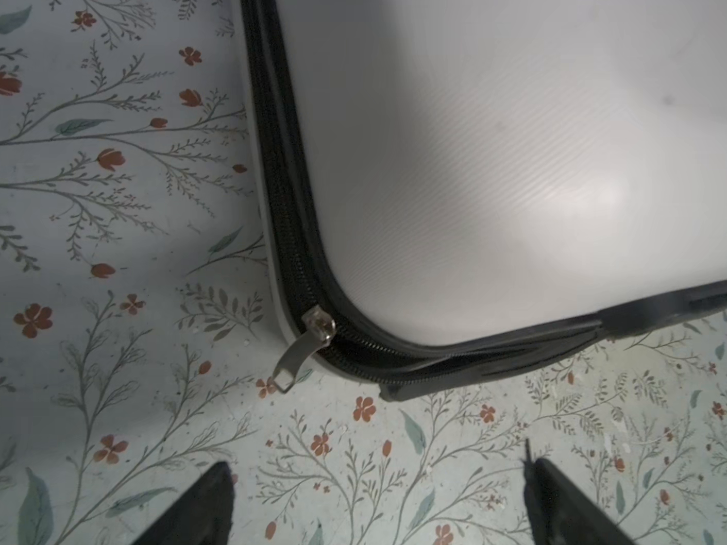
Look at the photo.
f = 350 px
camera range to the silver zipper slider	13.6 cm
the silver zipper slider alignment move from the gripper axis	left 2.2 cm; up 1.3 cm
